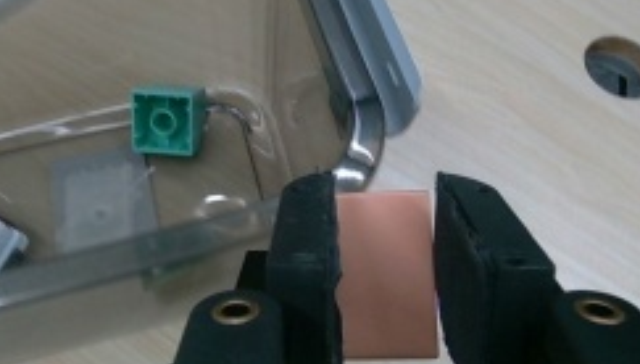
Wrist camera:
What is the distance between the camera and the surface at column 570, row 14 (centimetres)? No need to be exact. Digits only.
38

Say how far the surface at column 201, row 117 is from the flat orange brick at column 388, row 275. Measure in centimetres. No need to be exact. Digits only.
23

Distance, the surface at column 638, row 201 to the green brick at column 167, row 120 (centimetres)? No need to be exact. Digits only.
26

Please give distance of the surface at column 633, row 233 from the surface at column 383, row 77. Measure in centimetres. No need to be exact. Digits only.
19

